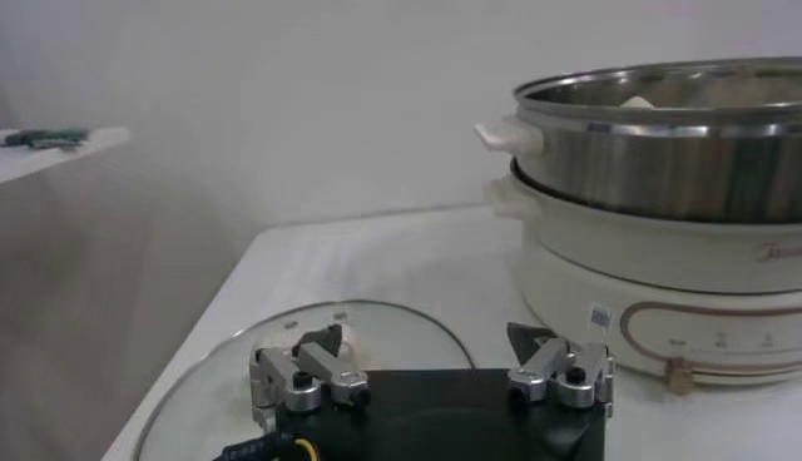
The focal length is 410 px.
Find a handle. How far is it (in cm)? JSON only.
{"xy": [508, 134], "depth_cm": 34.5}
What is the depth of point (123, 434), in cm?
34.1
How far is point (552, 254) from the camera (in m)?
0.356
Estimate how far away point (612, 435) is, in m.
0.297
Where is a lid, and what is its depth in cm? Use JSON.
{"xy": [394, 338], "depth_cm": 41.2}
